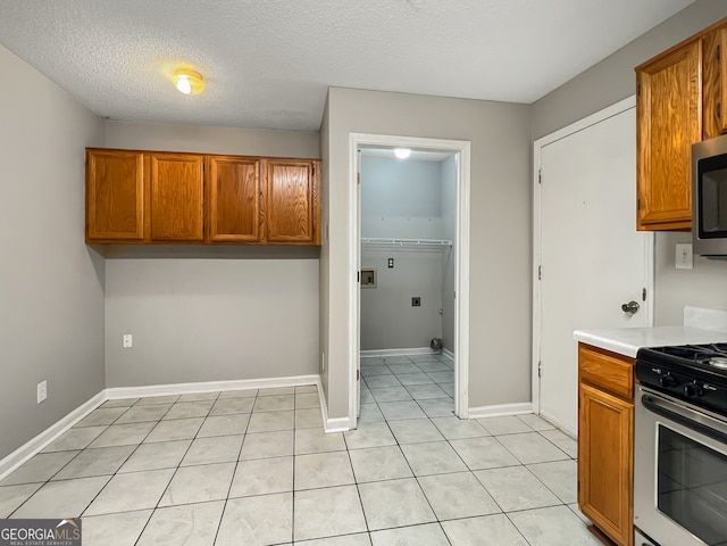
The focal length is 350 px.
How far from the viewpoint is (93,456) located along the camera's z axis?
228 cm

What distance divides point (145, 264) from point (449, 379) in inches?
128

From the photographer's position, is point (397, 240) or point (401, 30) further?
point (397, 240)

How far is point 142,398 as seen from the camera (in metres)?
3.28

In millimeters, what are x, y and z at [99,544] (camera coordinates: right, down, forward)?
(-1158, 1188, 1551)

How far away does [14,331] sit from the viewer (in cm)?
219

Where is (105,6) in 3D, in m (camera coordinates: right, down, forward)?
(-1.30, -1.34, 1.79)

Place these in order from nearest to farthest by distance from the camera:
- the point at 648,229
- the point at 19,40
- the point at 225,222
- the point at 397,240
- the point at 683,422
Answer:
1. the point at 683,422
2. the point at 648,229
3. the point at 19,40
4. the point at 225,222
5. the point at 397,240

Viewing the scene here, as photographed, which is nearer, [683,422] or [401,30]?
[683,422]

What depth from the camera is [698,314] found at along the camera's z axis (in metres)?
1.74

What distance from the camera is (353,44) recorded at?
2.10 meters

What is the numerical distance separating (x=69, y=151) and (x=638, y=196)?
3.81 metres

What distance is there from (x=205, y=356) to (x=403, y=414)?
6.47 ft

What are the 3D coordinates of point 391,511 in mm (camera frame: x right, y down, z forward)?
(140, 1194, 1774)

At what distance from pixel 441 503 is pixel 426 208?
3.68 metres

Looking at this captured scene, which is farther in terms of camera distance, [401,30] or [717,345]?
[401,30]

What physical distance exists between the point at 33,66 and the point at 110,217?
110 centimetres

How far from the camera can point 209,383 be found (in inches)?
135

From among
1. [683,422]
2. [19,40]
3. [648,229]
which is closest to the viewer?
[683,422]

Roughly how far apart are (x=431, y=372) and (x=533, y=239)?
6.31 ft

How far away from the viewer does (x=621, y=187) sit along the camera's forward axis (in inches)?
84.3

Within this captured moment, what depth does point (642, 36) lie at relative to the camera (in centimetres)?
201

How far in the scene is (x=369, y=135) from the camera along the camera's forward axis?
2.63m
